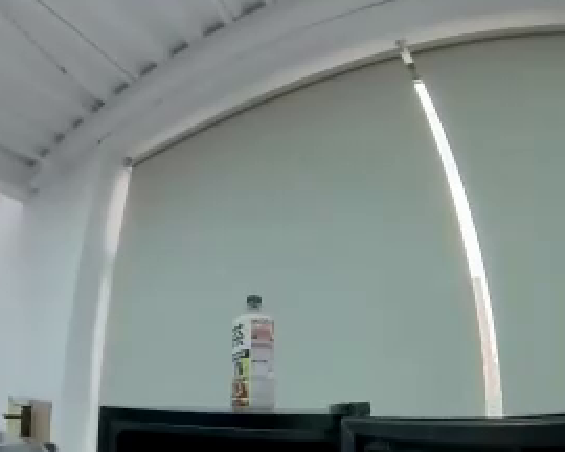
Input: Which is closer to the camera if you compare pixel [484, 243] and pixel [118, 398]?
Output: Pixel [484, 243] is closest.
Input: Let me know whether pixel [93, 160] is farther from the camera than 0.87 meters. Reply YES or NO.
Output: YES.
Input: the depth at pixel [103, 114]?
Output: 2.16 meters, roughly.
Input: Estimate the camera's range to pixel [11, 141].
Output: That's 2.28 meters.
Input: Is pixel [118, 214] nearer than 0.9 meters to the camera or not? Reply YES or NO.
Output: NO.
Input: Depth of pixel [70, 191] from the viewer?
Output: 2.09 meters.
